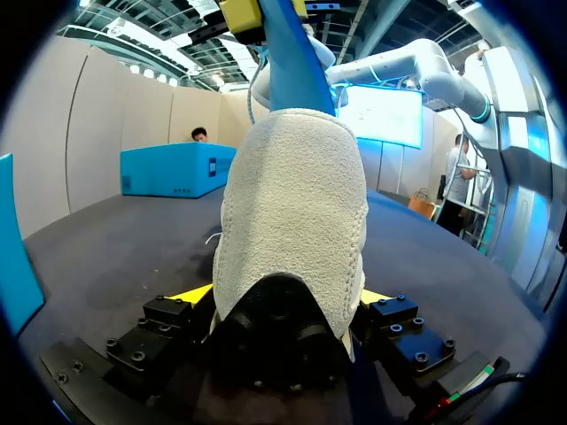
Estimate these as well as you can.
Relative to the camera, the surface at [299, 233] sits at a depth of 3.0 inches.
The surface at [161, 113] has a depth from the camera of 67.1 inches.
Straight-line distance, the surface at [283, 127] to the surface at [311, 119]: 0.6 inches.
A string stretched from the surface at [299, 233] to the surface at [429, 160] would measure 97.4 inches.
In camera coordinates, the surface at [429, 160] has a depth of 65.5 inches.
